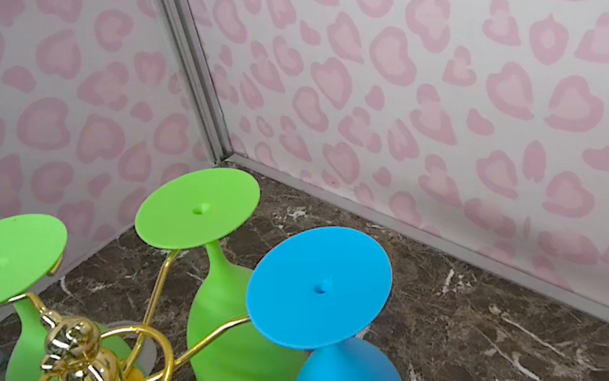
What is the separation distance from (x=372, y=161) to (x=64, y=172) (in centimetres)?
45.5

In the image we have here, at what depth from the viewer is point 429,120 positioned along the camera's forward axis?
61.7 centimetres

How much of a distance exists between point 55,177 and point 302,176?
14.08 inches

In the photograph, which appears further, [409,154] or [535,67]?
[409,154]

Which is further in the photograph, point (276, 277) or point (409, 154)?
point (409, 154)

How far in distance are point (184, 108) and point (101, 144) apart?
145 millimetres

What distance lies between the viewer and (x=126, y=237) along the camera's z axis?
0.838 m

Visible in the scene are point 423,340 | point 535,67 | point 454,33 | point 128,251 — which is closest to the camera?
point 535,67

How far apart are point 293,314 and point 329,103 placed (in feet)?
1.670

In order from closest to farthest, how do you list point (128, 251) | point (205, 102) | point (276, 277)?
point (276, 277) < point (128, 251) < point (205, 102)

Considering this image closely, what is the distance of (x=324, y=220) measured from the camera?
2.540 ft

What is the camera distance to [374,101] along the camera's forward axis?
0.669 m

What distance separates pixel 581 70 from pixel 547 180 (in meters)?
0.138

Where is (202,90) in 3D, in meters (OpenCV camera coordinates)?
(-0.164, -0.165, 0.918)

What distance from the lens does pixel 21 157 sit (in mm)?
786

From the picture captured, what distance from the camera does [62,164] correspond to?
826 mm

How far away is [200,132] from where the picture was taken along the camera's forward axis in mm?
976

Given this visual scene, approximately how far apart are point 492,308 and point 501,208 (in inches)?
4.66

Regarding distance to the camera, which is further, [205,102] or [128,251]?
[205,102]

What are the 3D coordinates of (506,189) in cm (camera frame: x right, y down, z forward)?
(25.6, -0.1, 58.6)

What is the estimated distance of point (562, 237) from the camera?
0.563 meters

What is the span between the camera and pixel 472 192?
0.628 metres

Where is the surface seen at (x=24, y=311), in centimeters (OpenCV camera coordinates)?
(-16.9, 7.0, 36.7)
